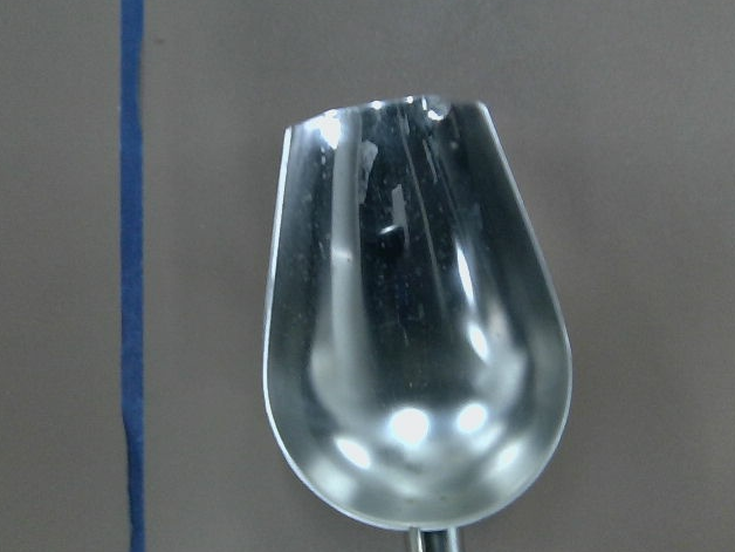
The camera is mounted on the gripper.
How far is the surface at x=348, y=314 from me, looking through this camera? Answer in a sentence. In this image, the depth of the surface at x=348, y=314 is roughly 175 mm.
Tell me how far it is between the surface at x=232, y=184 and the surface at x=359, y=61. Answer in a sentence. Measured point to point, the surface at x=232, y=184 and the surface at x=359, y=61 are 70 mm apart.
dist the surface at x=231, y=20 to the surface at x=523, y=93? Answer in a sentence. distance from the surface at x=231, y=20 to the surface at x=523, y=93 is roughly 118 mm
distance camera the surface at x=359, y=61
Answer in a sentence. Looking through the camera, the surface at x=359, y=61 is about 211 mm away.
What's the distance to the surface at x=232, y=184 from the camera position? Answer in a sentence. The scene depth at the surface at x=232, y=184 is 218 mm.
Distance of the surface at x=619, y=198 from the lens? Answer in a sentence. By my estimate, the surface at x=619, y=198 is 205 mm from the camera.
